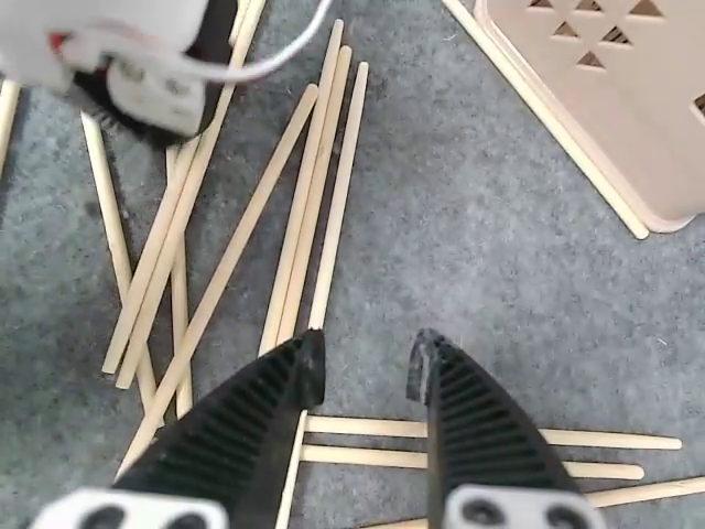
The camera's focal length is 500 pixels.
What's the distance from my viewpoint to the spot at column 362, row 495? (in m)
0.188 m.
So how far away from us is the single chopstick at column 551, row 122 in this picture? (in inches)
8.9 in or so.
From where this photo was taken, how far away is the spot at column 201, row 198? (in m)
I'd estimate 0.197 m.
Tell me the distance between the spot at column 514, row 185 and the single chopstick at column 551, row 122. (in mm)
It's about 34 mm.
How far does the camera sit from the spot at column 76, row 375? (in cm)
Close to 18.0 cm.
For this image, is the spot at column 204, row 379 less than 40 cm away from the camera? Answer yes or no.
yes
